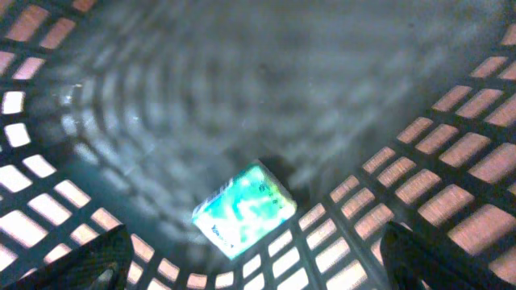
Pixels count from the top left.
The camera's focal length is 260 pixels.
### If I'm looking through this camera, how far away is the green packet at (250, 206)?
21.6 cm

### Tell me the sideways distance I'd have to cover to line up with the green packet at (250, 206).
left by 0.6 cm

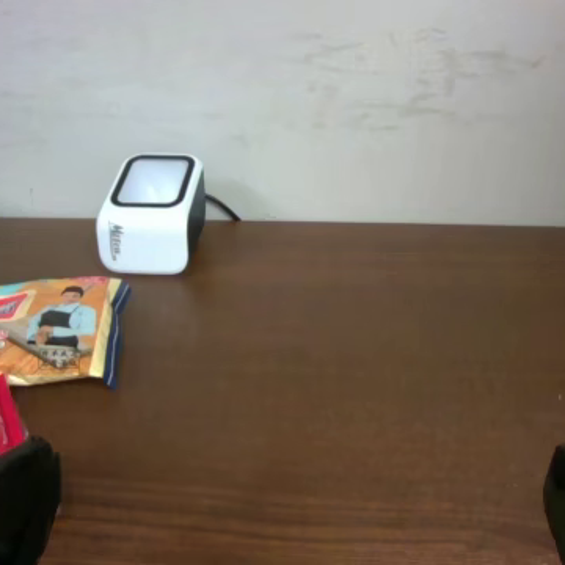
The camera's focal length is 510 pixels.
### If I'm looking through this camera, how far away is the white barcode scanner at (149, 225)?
48.6 cm

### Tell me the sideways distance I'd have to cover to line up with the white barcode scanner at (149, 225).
left by 14.6 cm

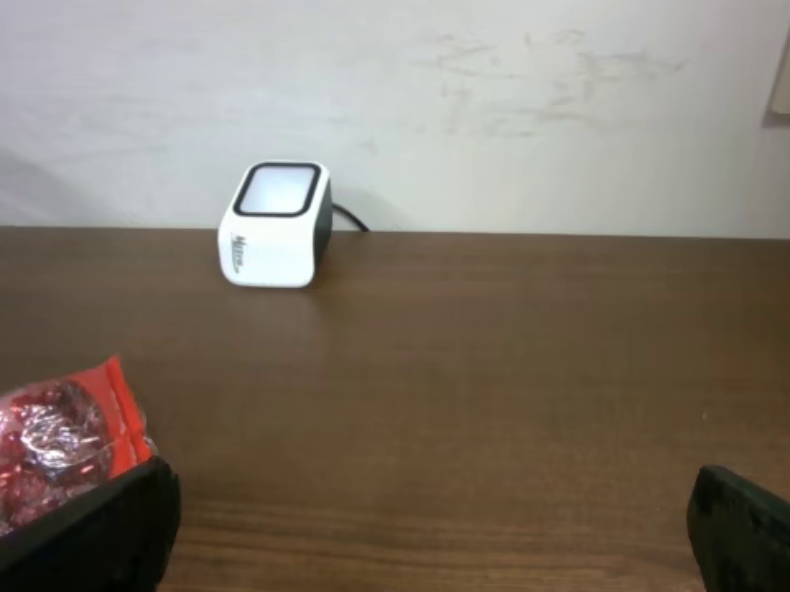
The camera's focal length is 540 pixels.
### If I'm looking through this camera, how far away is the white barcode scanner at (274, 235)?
48.6 cm

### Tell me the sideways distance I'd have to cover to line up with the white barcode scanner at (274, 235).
left by 14.6 cm

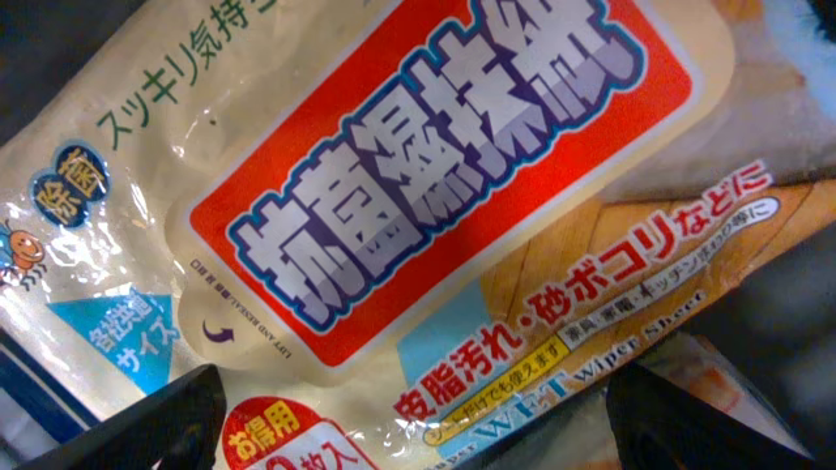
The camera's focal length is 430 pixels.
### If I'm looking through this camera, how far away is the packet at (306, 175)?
7.7 cm

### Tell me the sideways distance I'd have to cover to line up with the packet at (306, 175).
left by 2.0 cm

